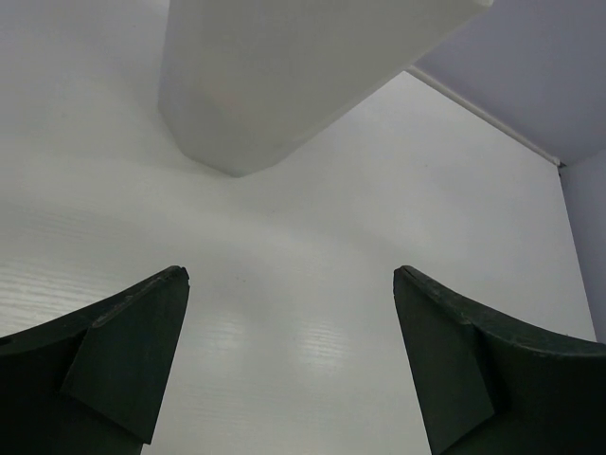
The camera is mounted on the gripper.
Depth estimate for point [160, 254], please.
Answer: 349 mm
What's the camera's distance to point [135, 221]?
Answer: 347 mm
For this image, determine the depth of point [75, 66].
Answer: 364 mm
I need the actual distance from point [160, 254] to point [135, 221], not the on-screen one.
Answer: 39 mm
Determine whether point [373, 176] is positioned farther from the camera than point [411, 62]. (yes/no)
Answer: yes
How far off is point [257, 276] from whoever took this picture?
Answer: 392 mm
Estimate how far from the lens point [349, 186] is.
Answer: 504 mm
